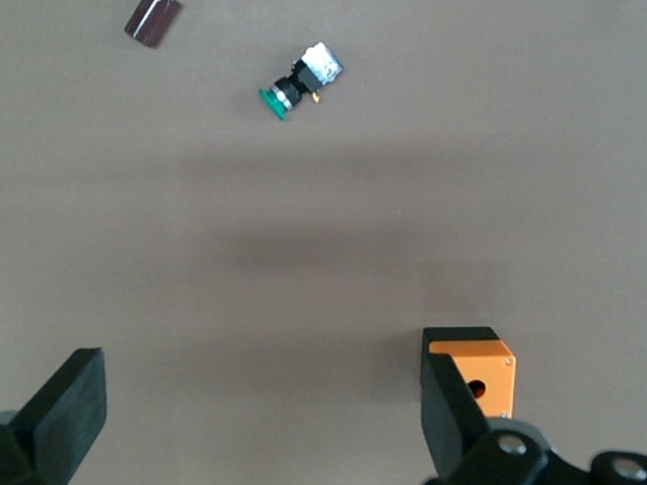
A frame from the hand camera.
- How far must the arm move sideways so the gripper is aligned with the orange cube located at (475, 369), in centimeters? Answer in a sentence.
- Centering the tool tip on the orange cube located at (475, 369) calls for a sideways translation of 18.3cm to the right.
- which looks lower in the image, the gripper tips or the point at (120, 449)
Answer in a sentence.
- In the image, the point at (120, 449) appears lower than the gripper tips.
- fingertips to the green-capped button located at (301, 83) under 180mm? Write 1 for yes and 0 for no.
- 0
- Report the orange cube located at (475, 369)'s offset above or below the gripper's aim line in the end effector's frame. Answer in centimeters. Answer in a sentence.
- The up/down offset of the orange cube located at (475, 369) from the tool axis, in the gripper's own frame, is 18.1cm down.
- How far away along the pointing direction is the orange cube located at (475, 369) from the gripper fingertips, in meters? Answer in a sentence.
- Depth-wise, along the approach, the orange cube located at (475, 369) lies in front of the fingers by 0.346m.
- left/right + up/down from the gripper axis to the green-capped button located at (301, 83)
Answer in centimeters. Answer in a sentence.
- The alignment correction needed for the green-capped button located at (301, 83) in the gripper frame is 1.2cm to the right and 9.8cm up.
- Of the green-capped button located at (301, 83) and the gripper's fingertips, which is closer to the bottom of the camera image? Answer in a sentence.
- The gripper's fingertips are closer to the bottom edge than the green-capped button located at (301, 83).
